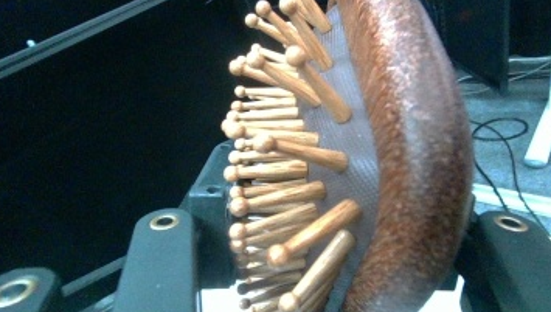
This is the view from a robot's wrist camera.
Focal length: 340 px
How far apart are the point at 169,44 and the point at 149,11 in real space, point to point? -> 0.125 meters
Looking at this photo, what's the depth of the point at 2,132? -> 0.918 meters
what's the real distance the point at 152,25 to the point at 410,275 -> 1.277 meters
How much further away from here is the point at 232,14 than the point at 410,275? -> 1.346 meters
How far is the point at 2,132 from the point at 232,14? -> 0.907 meters
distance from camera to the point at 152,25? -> 1.156 meters
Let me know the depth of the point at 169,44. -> 1.218 meters
